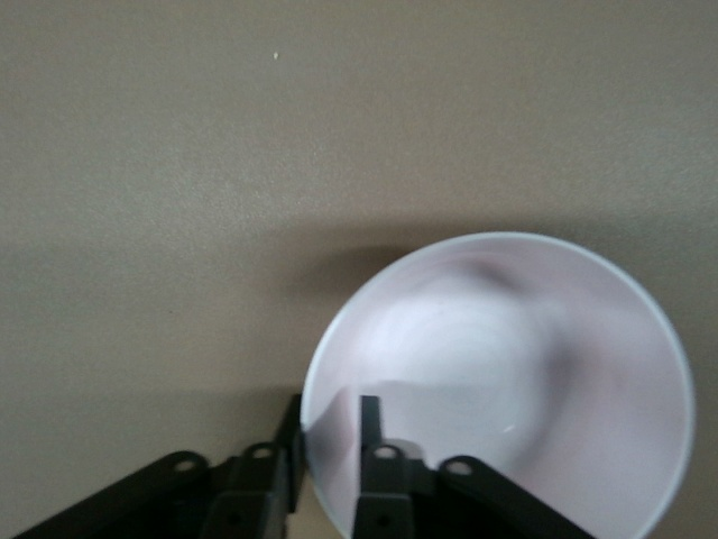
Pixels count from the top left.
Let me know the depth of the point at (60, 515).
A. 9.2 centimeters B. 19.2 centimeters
A
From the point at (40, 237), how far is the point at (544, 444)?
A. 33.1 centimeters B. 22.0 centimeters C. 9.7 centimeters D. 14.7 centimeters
B
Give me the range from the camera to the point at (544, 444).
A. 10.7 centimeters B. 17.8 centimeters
B
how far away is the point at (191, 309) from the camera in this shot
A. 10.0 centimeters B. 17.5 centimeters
B
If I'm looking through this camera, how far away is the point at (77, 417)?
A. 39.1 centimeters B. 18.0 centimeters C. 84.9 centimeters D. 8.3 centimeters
B
